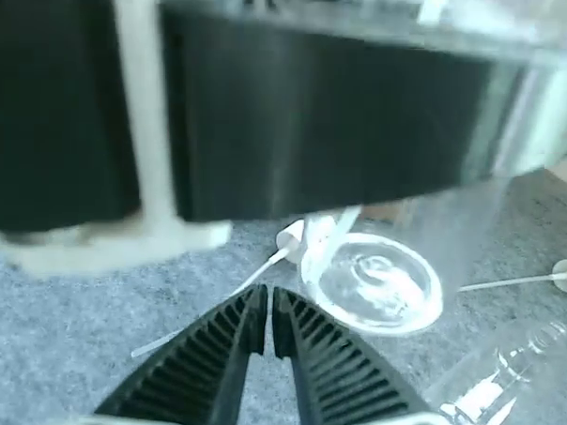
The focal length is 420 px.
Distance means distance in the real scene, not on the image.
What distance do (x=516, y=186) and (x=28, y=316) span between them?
1.275 ft

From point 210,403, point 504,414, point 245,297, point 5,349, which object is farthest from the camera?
point 504,414

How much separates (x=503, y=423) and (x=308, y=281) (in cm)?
13.0

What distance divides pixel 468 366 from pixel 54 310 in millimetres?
226

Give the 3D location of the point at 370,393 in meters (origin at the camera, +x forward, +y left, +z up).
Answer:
(0.082, -0.017, -0.035)

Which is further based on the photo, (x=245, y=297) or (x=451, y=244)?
(x=451, y=244)

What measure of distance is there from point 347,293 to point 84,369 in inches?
5.77

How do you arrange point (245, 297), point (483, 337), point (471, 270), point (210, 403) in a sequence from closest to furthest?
point (210, 403) → point (245, 297) → point (483, 337) → point (471, 270)

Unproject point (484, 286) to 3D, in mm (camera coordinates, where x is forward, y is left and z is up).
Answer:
(287, -139, -51)

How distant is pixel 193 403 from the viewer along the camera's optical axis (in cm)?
8.2

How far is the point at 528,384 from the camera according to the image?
0.792 ft

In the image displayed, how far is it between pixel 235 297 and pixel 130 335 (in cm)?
12.2

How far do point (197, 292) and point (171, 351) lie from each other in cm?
14.9

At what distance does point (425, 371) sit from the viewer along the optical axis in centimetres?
23.4

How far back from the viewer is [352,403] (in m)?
0.080

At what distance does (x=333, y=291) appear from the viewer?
0.259 metres

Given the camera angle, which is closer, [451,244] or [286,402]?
[286,402]

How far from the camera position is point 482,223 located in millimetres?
335

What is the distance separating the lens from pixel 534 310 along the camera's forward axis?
0.929ft

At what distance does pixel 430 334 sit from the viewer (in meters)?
0.252

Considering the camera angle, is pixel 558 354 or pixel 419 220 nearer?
pixel 558 354

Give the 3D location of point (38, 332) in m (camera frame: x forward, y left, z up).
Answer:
(0.208, 0.117, -0.058)

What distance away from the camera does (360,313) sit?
0.824ft
